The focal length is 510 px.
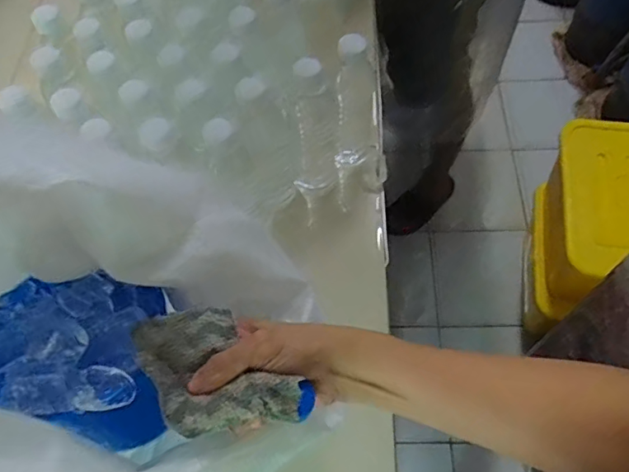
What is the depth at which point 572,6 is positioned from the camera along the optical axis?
2.259 metres

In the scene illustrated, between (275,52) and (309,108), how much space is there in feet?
0.382

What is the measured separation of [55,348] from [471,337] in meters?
1.411

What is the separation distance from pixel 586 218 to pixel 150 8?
103.1 centimetres

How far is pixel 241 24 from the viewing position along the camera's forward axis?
603 millimetres

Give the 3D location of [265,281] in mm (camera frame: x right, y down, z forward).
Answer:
(-43, 41, 461)

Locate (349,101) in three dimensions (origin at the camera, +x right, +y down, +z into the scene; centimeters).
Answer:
(4.4, -16.5, 63.1)

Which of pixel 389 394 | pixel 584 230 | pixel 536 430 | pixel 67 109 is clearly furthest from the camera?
pixel 584 230

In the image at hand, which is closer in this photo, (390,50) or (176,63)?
(176,63)

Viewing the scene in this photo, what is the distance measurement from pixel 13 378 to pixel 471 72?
1242mm

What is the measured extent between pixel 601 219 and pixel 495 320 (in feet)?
1.946

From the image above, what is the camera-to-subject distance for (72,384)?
1.202 ft

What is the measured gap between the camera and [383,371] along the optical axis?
0.356 m

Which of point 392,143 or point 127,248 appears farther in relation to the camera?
point 392,143

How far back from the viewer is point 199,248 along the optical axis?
16.31 inches

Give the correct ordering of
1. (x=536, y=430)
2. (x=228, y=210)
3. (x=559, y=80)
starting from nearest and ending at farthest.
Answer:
(x=536, y=430) → (x=228, y=210) → (x=559, y=80)

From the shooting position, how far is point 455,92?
1.311 meters

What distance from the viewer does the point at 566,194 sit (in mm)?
1204

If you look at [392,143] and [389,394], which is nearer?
[389,394]

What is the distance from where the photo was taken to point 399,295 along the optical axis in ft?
5.716

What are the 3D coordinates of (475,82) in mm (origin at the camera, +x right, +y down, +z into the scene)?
(425, -405, 1339)

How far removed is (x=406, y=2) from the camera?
109.0 centimetres

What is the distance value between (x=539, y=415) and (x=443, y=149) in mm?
1230
